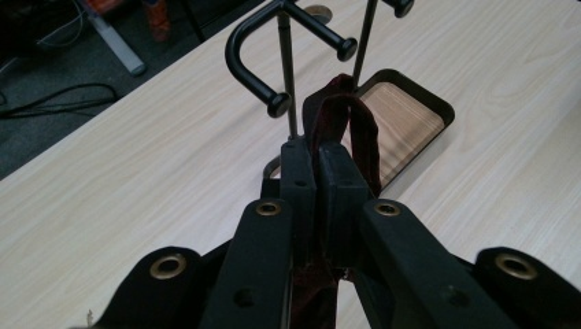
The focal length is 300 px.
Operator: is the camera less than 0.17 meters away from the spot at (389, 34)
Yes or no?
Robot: no
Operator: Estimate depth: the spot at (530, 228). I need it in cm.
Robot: Its depth is about 28.0 centimeters.
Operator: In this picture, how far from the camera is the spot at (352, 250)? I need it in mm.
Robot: The depth is 86 millimeters.
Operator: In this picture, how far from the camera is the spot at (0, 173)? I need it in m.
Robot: It's 1.158 meters away.
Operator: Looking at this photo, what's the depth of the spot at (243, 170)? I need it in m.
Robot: That's 0.335 meters.
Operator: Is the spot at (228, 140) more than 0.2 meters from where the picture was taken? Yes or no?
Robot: yes
